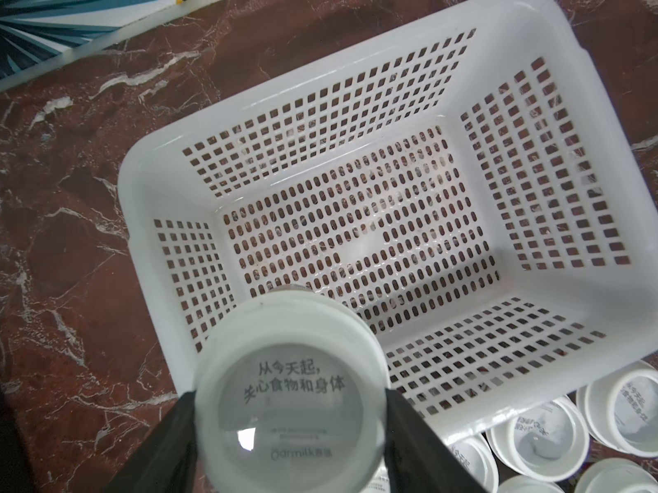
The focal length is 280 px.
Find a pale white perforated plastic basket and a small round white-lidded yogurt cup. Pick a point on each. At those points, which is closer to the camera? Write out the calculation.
Pale white perforated plastic basket: at (420, 177), depth ≈ 29.8 cm
Small round white-lidded yogurt cup: at (540, 442), depth ≈ 22.9 cm
Comparison: 22.9 < 29.8
Closer: small round white-lidded yogurt cup
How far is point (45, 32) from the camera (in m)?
0.304
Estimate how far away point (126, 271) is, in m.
0.300
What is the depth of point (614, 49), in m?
0.311
